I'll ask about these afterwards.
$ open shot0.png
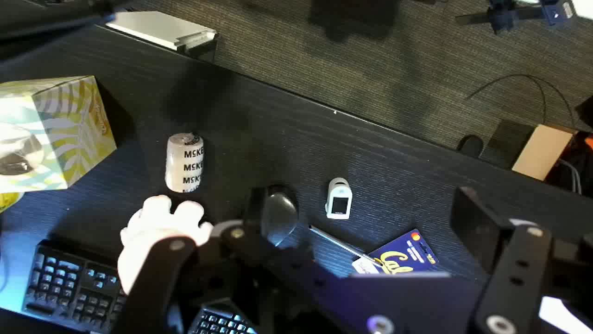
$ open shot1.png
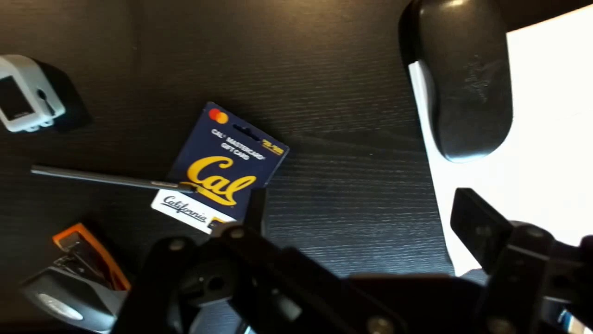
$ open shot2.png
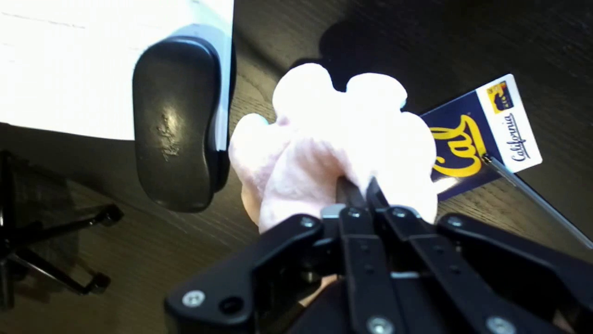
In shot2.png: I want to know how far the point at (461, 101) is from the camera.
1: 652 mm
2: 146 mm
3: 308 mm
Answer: 3
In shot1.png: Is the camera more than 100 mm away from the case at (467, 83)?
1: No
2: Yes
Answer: 2
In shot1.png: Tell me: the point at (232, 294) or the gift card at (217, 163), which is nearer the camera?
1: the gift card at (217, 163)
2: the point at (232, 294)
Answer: 2
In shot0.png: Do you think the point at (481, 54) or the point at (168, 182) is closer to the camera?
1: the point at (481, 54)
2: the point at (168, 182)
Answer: 2
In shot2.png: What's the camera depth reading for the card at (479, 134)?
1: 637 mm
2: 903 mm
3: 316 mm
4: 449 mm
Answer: 3
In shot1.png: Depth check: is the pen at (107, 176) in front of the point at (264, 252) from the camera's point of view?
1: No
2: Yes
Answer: 1
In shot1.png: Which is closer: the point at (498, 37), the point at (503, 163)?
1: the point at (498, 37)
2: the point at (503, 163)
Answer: 1
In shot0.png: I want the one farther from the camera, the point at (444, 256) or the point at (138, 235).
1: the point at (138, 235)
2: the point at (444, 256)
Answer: 2
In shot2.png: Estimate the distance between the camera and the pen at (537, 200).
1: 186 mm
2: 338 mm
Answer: 2
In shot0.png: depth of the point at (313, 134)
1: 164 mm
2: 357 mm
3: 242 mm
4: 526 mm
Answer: 4
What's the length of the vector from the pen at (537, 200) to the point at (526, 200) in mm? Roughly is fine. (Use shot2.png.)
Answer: 10 mm
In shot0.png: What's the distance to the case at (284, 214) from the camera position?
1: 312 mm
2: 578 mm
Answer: 2
